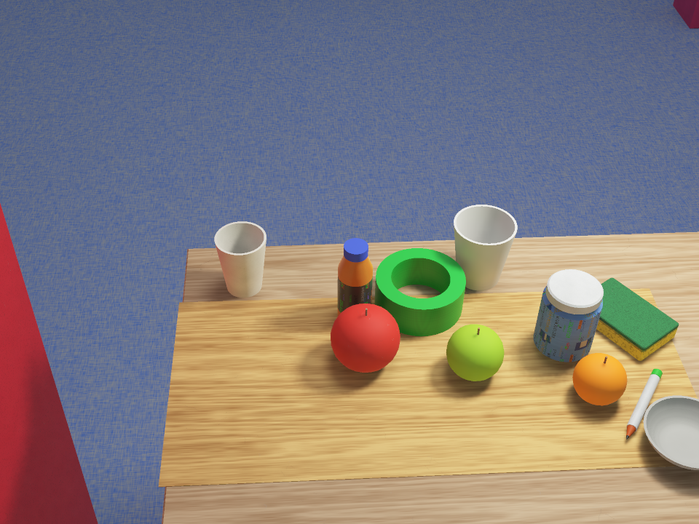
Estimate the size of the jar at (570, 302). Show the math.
True size ≈ 11.3 cm
Endpoints: (557, 360), (579, 270)
Size in pixels = √((579 - 557)² + (360 - 270)²) = 93 px
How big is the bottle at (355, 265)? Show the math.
True size ≈ 8.6 cm
Endpoints: (354, 304), (356, 238)
Size in pixels = √((356 - 354)² + (304 - 238)²) = 66 px
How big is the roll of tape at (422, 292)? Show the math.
True size ≈ 11.1 cm
Endpoints: (375, 290), (463, 294)
Size in pixels = √((463 - 375)² + (294 - 290)²) = 88 px
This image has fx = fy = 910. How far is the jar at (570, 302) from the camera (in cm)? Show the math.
Distance = focal length × true size / size in pixels = 910 × 11.3 / 93 = 110.6 cm
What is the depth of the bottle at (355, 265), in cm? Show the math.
Distance = focal length × true size / size in pixels = 910 × 8.6 / 66 = 118.6 cm
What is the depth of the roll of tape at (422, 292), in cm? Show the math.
Distance = focal length × true size / size in pixels = 910 × 11.1 / 88 = 114.8 cm
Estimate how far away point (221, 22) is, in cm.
335.1
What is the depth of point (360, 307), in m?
1.09
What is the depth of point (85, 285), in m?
2.30
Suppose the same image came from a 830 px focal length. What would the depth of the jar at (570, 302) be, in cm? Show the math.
Distance = focal length × true size / size in pixels = 830 × 11.3 / 93 = 100.8 cm
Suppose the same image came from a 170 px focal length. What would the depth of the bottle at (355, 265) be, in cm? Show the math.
Distance = focal length × true size / size in pixels = 170 × 8.6 / 66 = 22.2 cm
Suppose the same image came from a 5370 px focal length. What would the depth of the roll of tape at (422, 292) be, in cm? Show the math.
Distance = focal length × true size / size in pixels = 5370 × 11.1 / 88 = 677.4 cm
